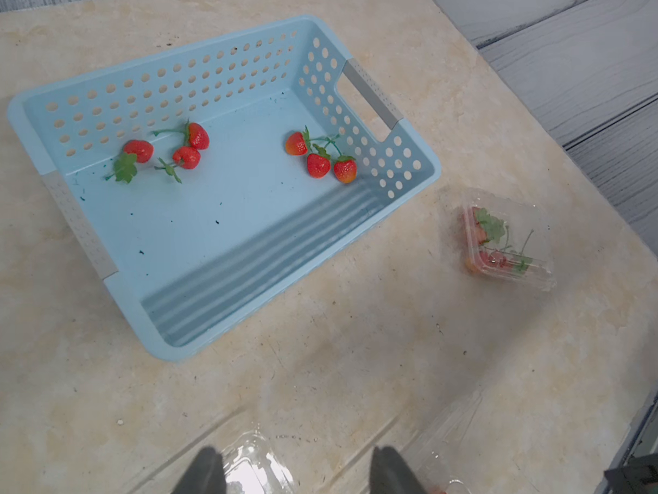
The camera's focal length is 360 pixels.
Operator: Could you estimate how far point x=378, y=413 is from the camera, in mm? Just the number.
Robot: 325
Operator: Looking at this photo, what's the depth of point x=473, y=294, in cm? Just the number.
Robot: 42.0
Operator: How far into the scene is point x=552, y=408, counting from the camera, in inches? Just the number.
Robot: 15.9
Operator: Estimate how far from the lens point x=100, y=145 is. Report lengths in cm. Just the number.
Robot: 29.7
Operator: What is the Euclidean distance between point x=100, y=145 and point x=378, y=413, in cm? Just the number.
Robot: 32.6
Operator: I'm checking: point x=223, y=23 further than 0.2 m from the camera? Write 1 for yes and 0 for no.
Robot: 1
